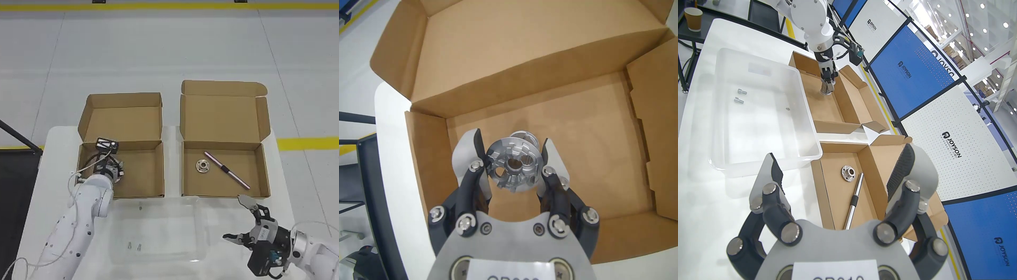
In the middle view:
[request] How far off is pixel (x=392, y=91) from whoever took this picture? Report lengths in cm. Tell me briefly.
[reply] Pixel (x=392, y=91) lies at roughly 27.6 centimeters from the camera.
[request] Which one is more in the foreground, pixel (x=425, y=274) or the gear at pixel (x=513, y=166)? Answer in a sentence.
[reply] In the comparison between pixel (x=425, y=274) and the gear at pixel (x=513, y=166), the closer to the camera is the gear at pixel (x=513, y=166).
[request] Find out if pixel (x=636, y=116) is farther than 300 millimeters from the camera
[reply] No.
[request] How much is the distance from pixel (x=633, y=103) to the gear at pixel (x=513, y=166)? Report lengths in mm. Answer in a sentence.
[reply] The actual distance between pixel (x=633, y=103) and the gear at pixel (x=513, y=166) is close to 191 millimeters.
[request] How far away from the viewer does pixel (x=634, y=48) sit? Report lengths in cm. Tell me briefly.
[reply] Along the camera's viewing axis, pixel (x=634, y=48) is 12.6 centimeters out.
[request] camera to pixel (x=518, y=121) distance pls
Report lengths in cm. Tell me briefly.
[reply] Pixel (x=518, y=121) appears at a camera distance of 20.2 centimeters.
